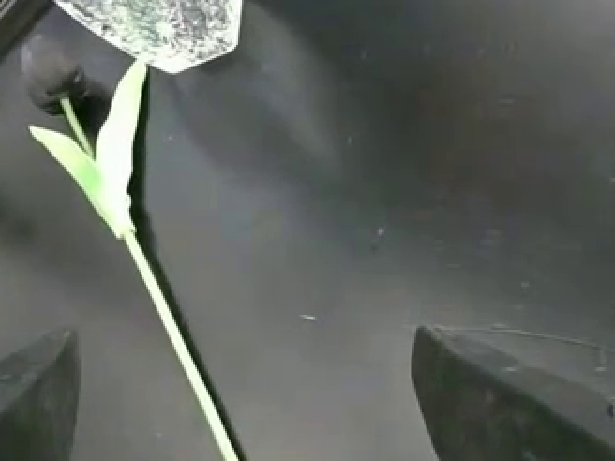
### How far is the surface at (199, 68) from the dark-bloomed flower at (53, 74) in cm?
8.2 centimetres

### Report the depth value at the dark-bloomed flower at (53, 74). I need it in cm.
30.7 centimetres

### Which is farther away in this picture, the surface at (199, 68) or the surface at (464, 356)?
the surface at (199, 68)

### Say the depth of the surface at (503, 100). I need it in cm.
21.5 centimetres

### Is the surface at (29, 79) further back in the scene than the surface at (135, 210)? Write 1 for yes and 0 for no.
1

